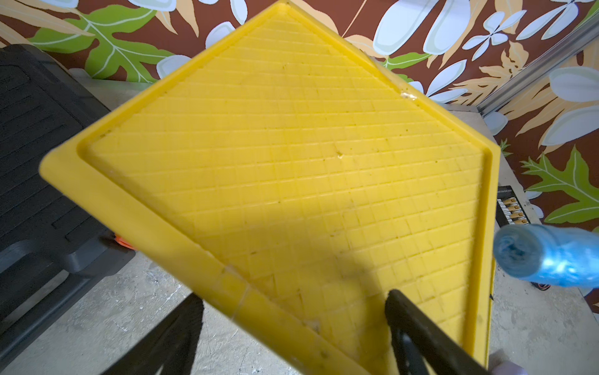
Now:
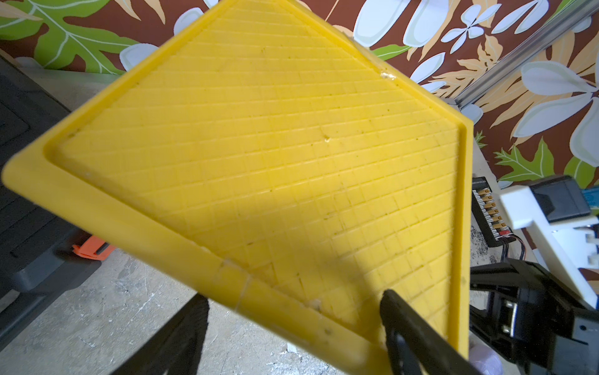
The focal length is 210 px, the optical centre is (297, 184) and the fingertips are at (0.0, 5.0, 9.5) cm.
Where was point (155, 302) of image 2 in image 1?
[182, 293]
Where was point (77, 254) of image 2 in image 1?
[118, 242]
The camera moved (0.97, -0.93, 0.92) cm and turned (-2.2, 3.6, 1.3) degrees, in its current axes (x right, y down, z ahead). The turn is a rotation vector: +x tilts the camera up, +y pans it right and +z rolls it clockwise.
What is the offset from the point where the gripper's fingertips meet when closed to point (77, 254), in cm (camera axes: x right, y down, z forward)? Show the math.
In image 1: (118, 242)
Lens distortion: small
Corrected for the turn = (118, 242) rotated by (2.2, -3.6, -1.3) degrees = (97, 241)
Parallax in x = 97 - 77 = 20 px
Pixels from centre = 97 - 297 = -200 px
Depth = (focal length * move right - pixels from centre * move ahead) / parallax = (210 * 0.97 - (-200) * 0.92) / 20 = (203.7 - (-184)) / 20 = 387.7 / 20 = 19.4 cm
Right of the camera ≈ -20.3 cm
Down from the camera ≈ 6.1 cm
From the fingertips = (right, down, depth) - fingertips = (-20.3, 6.1, 19.4) - (0.0, 5.0, 9.5) = (-20.3, 1.1, 9.9) cm
Is that point where the fingertips would close? no
